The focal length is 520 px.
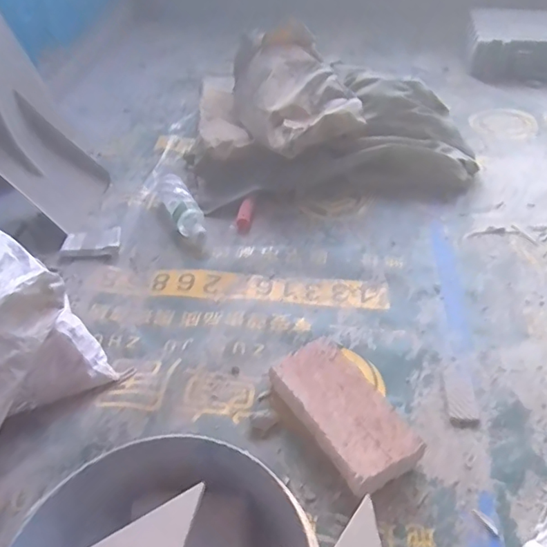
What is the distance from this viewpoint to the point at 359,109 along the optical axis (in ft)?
3.577

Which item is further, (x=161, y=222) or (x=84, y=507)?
(x=161, y=222)

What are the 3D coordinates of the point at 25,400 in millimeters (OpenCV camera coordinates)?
(-333, 171, 694)

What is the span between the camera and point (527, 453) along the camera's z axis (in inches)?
27.13

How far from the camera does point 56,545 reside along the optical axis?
1.342 feet

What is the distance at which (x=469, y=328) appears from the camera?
0.840 m

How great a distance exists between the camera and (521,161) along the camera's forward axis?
119.9 cm

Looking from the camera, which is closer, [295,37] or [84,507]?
[84,507]

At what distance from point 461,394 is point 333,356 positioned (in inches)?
7.69

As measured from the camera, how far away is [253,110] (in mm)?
1119

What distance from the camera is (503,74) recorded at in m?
1.479

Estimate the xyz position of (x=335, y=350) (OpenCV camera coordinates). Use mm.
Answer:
(92, 115, 770)

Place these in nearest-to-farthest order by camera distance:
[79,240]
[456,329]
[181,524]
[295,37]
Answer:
[181,524], [456,329], [79,240], [295,37]

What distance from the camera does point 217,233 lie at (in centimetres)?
103.7

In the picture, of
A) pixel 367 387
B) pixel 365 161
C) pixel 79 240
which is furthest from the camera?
pixel 365 161

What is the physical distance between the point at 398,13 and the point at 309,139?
97.1 cm

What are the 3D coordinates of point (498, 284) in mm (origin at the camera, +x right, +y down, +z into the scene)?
(397, 19, 911)

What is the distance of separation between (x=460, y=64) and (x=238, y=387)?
4.152 ft

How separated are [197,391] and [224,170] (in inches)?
20.14

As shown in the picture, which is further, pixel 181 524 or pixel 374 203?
pixel 374 203

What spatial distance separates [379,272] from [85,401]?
0.541 metres

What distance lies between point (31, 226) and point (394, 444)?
81.3 cm

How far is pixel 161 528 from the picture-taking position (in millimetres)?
392
